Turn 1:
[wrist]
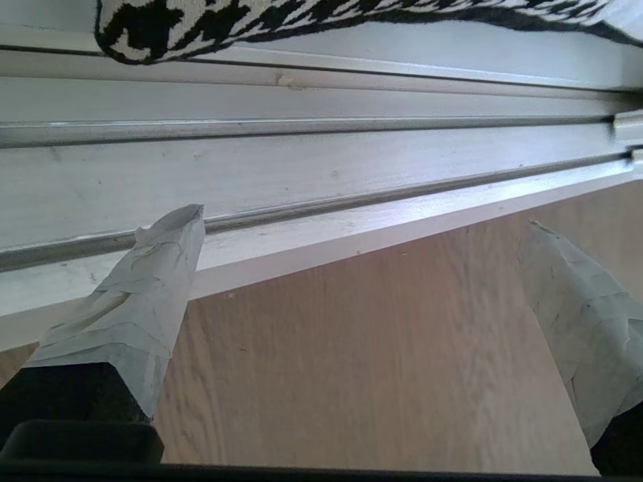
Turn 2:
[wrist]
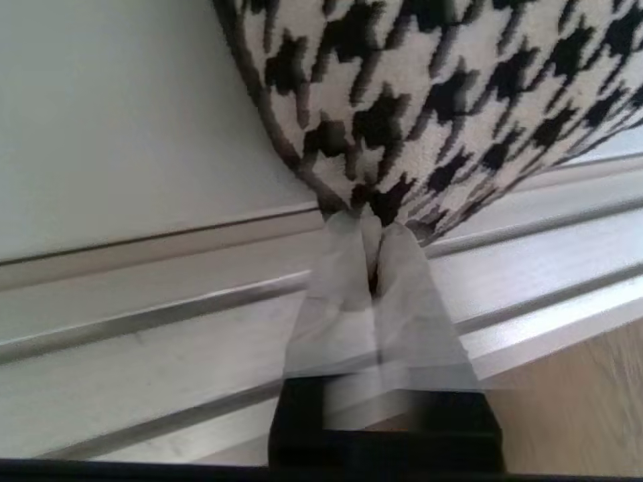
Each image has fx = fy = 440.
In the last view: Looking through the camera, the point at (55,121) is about 14.9 centimeters away.
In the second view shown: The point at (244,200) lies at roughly 17.7 centimeters from the camera.
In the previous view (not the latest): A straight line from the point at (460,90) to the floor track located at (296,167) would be 15.2 centimeters long.
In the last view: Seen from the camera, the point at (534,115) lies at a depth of 10.3 centimeters.
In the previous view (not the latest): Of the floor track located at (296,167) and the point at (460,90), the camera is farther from the point at (460,90).
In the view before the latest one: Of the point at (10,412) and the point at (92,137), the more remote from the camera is the point at (92,137).
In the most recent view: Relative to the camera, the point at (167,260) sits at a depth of 16.7 centimeters.
